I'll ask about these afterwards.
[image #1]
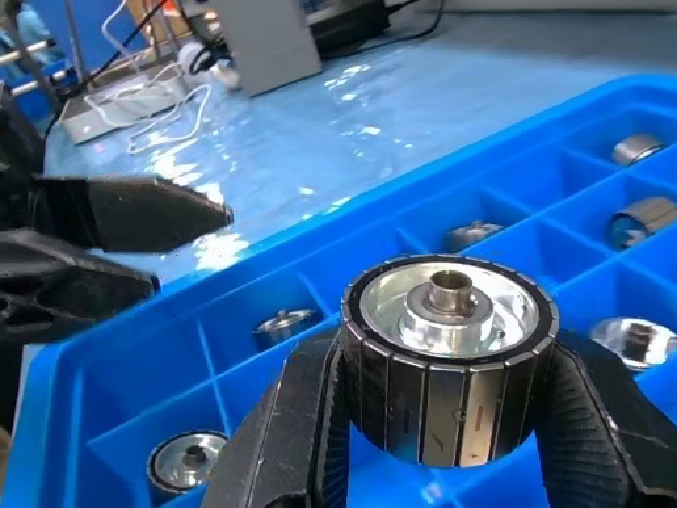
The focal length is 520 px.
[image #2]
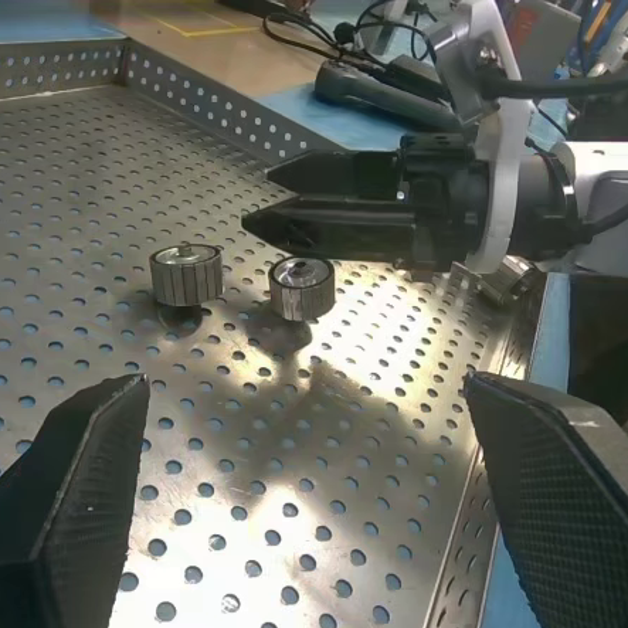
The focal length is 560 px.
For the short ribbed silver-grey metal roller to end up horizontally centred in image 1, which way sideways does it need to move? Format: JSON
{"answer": "left"}
